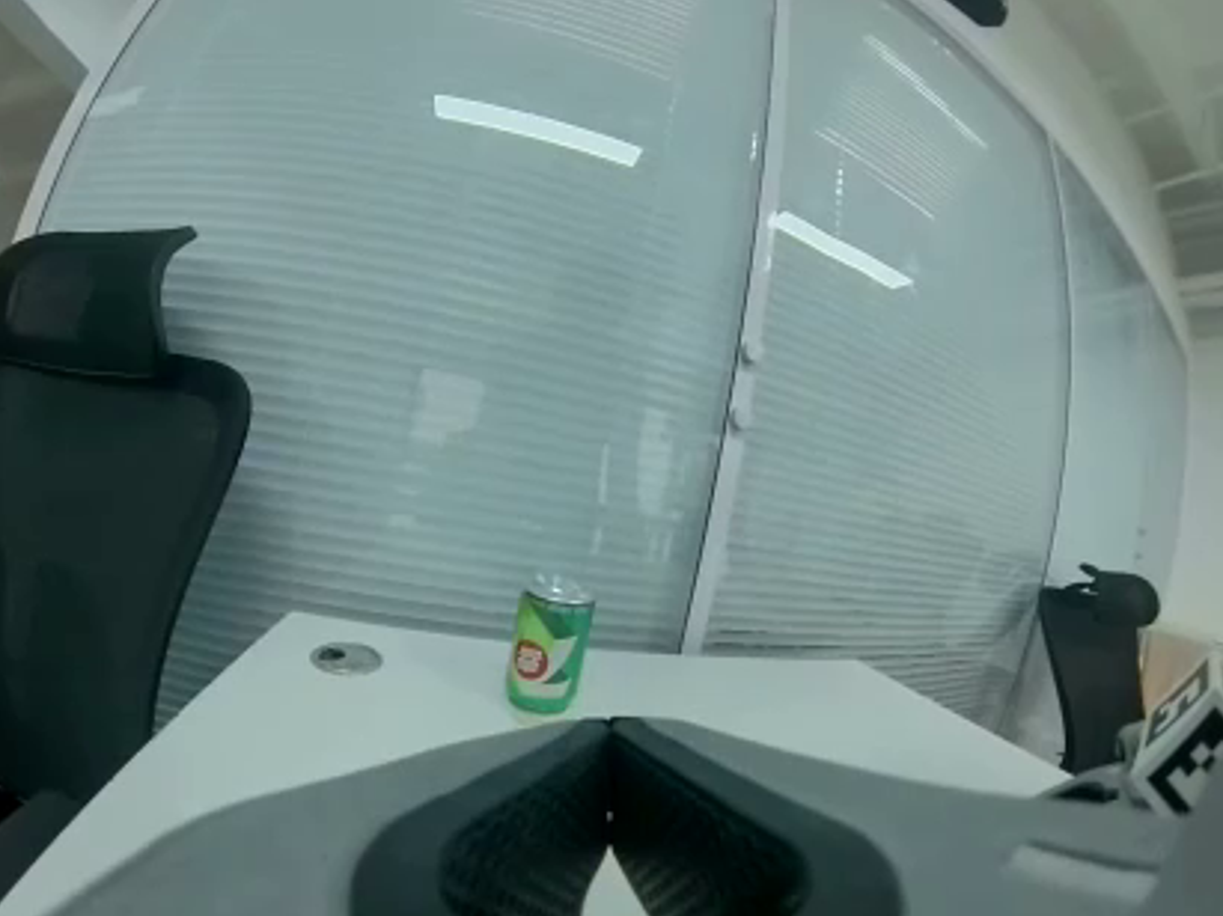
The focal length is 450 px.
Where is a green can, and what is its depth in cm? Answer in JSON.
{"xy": [549, 646], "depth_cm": 35.5}
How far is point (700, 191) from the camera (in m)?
0.57
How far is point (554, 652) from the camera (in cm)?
35.6
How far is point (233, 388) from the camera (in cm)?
35.0
